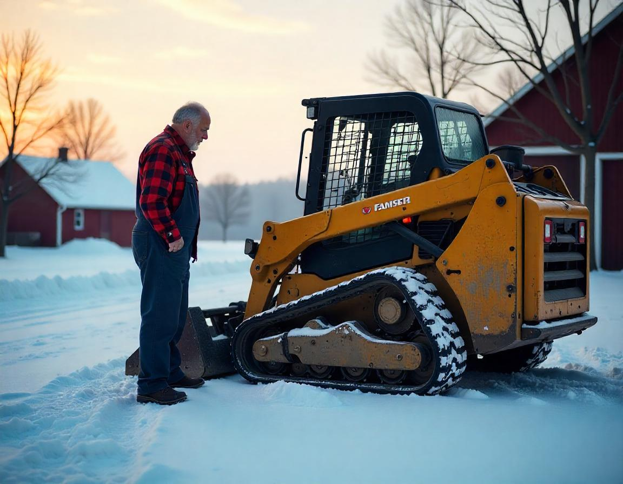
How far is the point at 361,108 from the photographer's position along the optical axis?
5.54 metres

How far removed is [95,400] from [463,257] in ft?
9.26

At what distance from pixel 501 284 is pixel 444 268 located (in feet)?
1.44

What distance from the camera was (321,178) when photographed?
5.73 metres

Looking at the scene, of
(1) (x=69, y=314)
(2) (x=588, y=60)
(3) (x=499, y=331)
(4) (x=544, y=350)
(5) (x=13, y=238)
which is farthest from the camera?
(5) (x=13, y=238)

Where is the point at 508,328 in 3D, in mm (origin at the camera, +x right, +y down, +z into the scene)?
(1346, 593, 4512)

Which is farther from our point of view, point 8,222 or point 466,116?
point 8,222

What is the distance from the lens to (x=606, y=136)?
59.8 ft

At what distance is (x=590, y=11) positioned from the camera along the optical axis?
17.4 m

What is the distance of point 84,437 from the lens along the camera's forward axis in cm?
381

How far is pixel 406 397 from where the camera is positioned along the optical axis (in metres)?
4.63

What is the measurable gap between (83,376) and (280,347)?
1.79 m

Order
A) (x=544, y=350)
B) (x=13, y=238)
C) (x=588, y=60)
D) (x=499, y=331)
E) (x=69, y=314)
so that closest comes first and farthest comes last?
1. (x=499, y=331)
2. (x=544, y=350)
3. (x=69, y=314)
4. (x=588, y=60)
5. (x=13, y=238)

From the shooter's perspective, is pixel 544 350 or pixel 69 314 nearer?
pixel 544 350

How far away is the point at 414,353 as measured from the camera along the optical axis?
466 cm

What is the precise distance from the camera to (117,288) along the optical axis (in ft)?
47.1

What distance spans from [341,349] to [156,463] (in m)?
1.97

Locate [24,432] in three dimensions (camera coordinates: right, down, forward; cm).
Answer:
(-173, 115, 397)

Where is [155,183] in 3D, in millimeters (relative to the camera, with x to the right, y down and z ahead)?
(-1098, -409, 4648)

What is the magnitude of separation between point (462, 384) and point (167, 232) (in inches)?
106

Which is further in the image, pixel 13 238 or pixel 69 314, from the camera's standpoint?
pixel 13 238

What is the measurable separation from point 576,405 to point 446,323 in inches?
40.6

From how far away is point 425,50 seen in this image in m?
26.2
